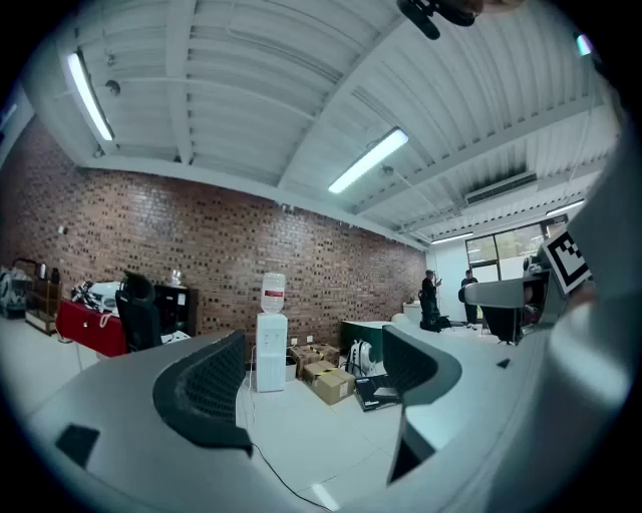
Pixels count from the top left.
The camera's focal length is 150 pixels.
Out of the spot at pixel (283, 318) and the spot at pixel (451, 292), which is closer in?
The spot at pixel (283, 318).

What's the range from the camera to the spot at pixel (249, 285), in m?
Approx. 1.86 meters.

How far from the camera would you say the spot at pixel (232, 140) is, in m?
Approx. 1.52 meters.

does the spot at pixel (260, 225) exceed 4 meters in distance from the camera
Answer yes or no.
No.

